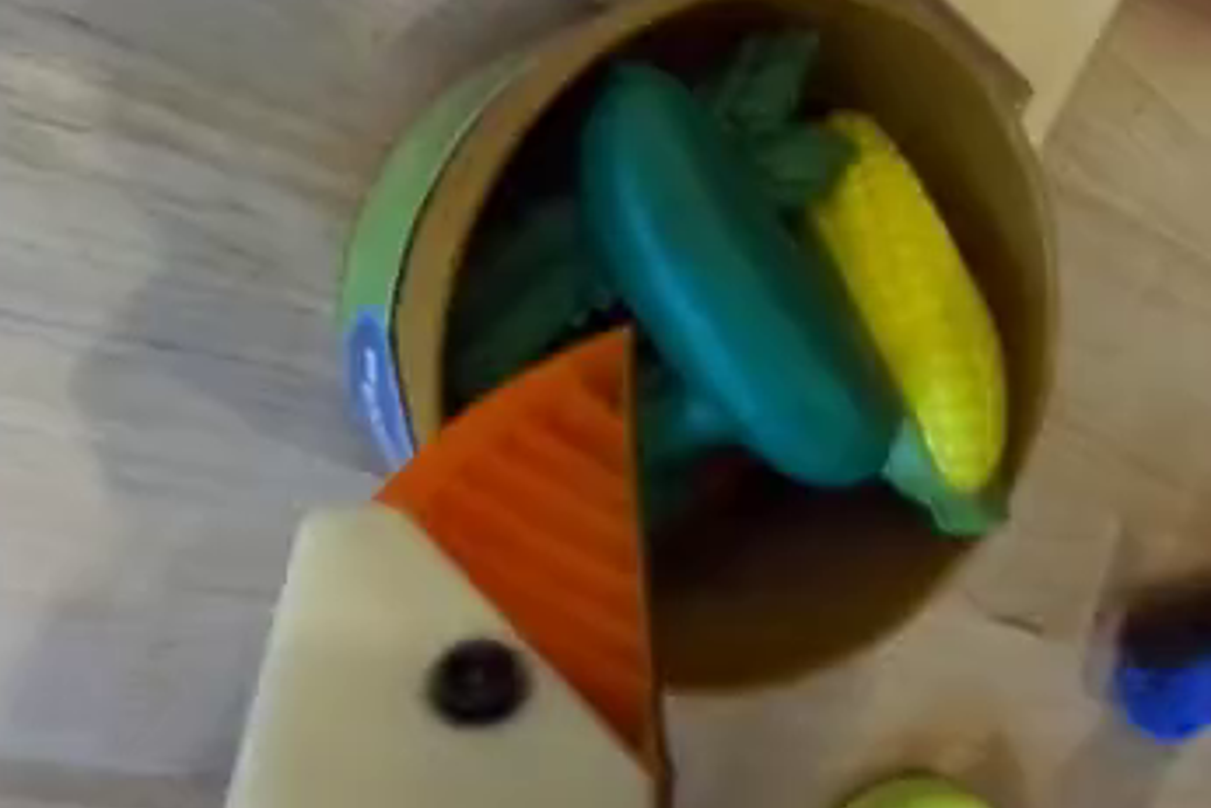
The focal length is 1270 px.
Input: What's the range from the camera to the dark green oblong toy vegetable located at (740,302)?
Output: Maybe 23.5 cm.
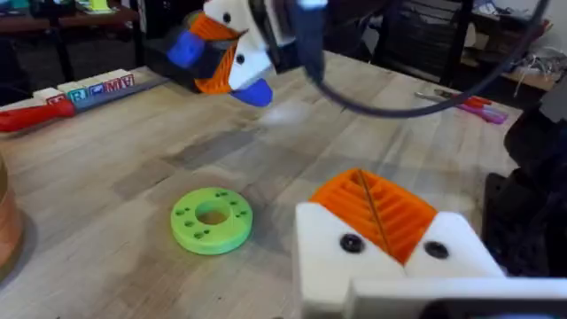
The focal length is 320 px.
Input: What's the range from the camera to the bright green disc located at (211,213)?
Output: Maybe 37.5 cm.
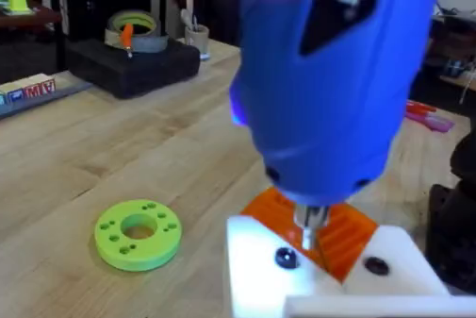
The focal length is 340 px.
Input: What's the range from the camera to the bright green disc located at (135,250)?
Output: Maybe 33.1 cm.
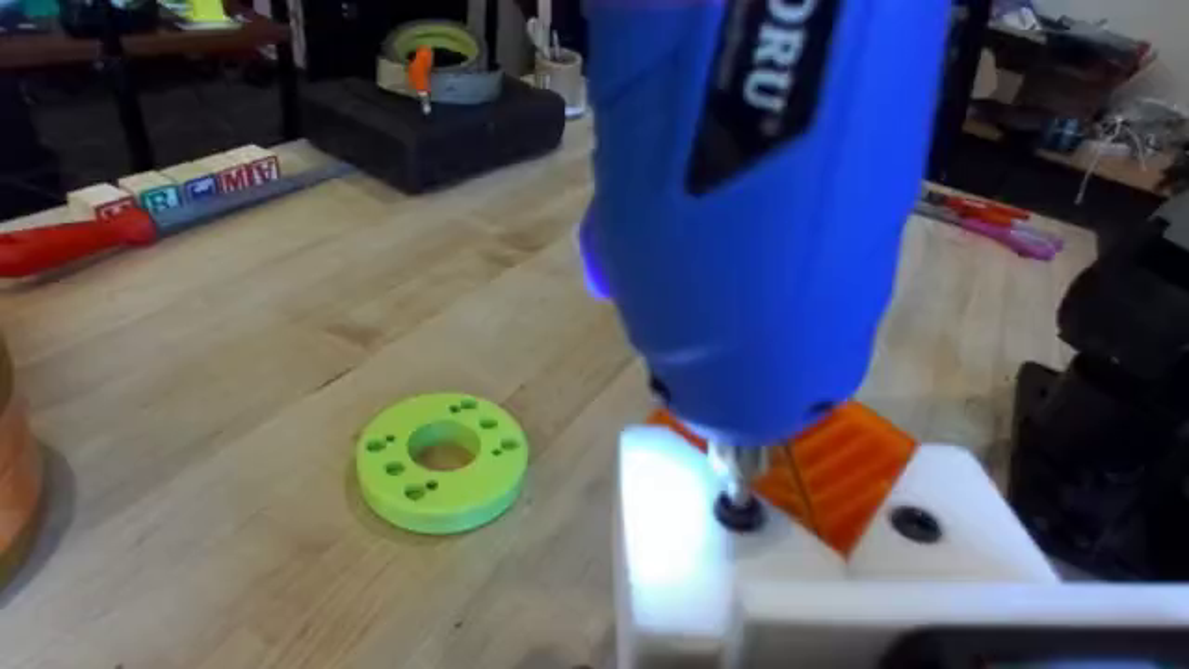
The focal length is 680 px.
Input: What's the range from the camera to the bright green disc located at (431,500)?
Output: Maybe 32.8 cm.
